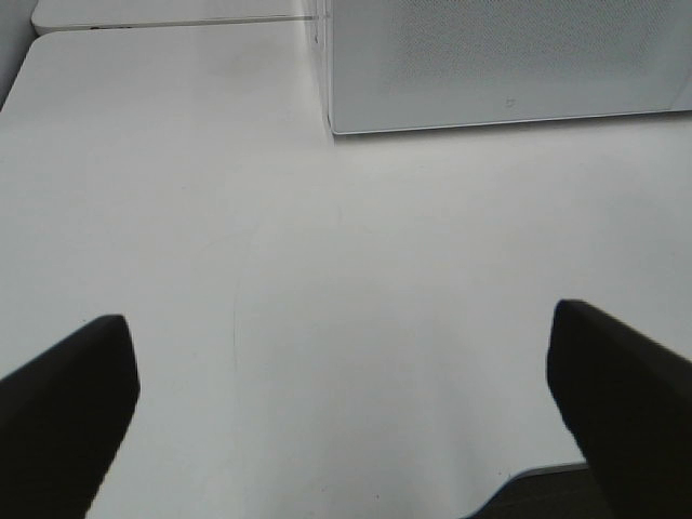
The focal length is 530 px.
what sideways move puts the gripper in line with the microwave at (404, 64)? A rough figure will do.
Roughly 6cm right for the microwave.
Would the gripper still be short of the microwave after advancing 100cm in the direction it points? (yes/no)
No.
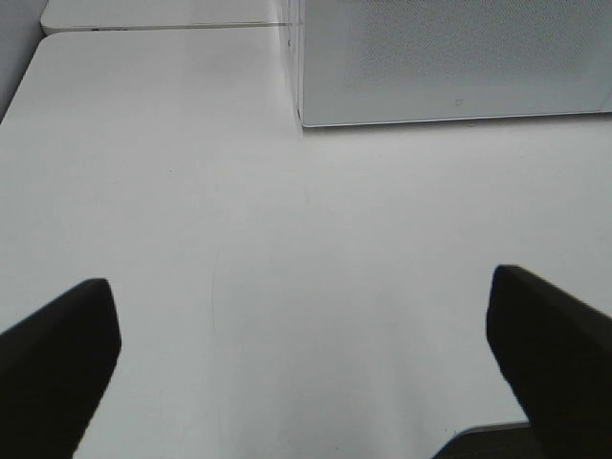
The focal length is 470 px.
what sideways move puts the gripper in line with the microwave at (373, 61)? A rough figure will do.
Roughly 8cm right for the microwave.
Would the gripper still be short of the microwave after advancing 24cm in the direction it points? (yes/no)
Yes.
